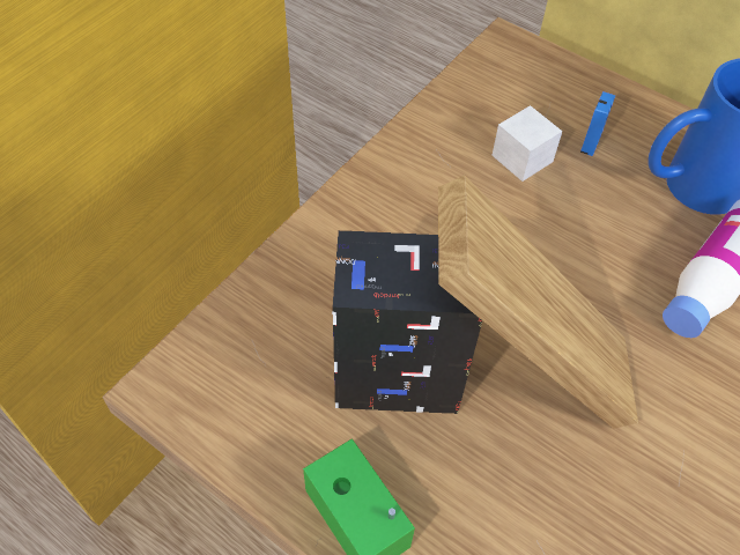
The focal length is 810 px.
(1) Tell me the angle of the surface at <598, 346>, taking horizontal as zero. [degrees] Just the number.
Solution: 51
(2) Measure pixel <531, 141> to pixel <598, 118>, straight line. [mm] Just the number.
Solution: 62
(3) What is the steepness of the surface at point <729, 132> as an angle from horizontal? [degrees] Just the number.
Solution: 90
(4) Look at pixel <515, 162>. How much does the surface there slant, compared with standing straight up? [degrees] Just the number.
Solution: 0
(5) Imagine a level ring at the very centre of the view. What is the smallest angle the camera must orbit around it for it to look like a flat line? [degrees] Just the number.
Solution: 56
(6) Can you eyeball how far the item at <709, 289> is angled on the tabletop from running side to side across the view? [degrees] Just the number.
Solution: 50
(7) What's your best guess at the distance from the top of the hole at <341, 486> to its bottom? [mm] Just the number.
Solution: 8
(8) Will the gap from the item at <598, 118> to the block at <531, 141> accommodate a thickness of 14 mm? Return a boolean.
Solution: true
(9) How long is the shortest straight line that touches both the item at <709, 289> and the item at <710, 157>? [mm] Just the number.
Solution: 8
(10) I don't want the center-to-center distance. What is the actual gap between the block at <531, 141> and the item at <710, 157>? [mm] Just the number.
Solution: 73
